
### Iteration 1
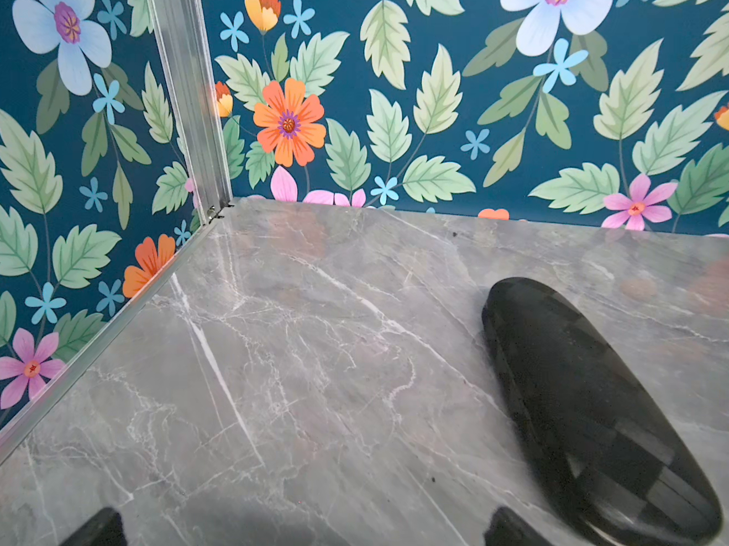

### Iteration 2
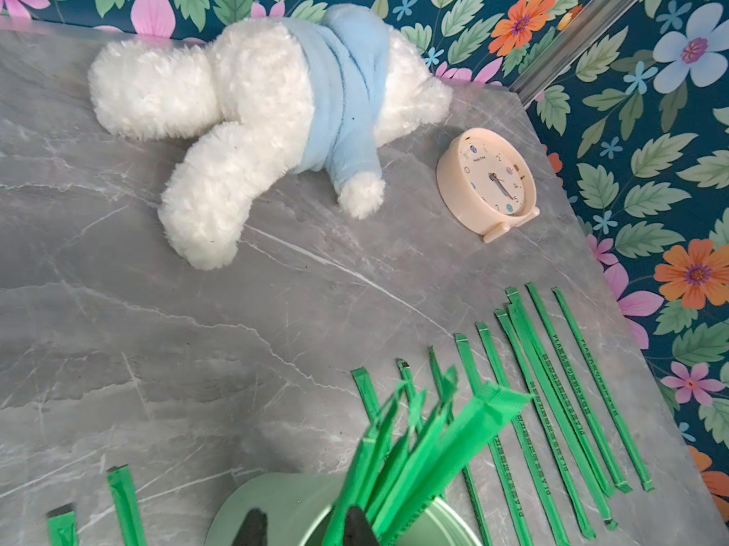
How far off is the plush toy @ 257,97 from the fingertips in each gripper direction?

2 in left / 4 in up / 10 in forward

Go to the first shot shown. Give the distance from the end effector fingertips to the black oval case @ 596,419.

6 in

